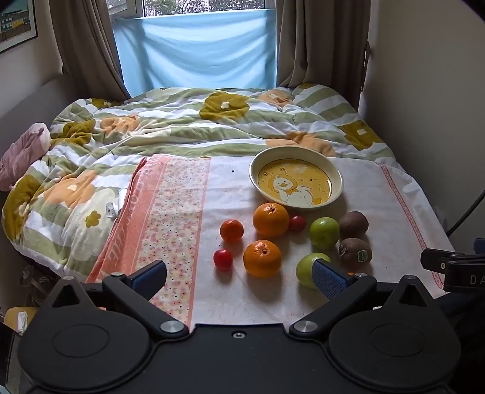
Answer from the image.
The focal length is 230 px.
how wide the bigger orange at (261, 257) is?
5.6 centimetres
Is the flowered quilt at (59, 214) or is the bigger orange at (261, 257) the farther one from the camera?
the flowered quilt
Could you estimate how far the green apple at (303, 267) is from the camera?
30.7 centimetres
